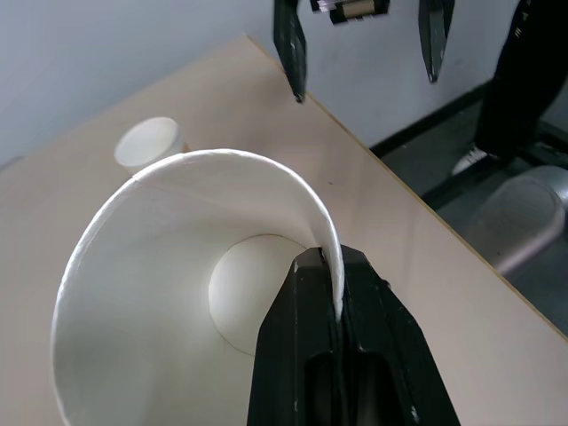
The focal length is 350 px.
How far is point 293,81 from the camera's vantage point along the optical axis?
0.17 metres

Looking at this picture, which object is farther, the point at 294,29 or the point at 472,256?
the point at 472,256

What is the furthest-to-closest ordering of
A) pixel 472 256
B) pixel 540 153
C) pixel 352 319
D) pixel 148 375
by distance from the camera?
pixel 540 153
pixel 472 256
pixel 148 375
pixel 352 319

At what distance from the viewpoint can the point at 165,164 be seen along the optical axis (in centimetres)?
7.4

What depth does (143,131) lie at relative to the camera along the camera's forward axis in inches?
13.53

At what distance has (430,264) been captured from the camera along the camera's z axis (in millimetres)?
289

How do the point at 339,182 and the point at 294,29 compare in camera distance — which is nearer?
the point at 294,29

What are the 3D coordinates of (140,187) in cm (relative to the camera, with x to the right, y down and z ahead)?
(-3.2, -0.6, 7.8)

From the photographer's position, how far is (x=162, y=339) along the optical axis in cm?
11.1

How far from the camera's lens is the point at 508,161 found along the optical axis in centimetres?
100.5

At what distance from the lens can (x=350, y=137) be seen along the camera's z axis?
1.227 feet

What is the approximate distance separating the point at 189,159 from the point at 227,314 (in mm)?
85

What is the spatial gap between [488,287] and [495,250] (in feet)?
0.53

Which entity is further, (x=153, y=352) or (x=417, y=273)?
(x=417, y=273)

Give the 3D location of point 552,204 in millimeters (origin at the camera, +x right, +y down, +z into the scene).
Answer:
(281, -12, 365)

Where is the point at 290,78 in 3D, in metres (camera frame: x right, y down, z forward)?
(0.003, -0.069, 0.176)

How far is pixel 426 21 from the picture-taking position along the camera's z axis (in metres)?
0.18

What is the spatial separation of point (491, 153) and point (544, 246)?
75.4 cm

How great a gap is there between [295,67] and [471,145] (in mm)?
1070

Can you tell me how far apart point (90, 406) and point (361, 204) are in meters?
0.28

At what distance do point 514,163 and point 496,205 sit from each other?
0.75 m

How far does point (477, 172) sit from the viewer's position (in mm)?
1013

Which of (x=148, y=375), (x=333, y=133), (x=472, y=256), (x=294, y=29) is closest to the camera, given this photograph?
(x=148, y=375)
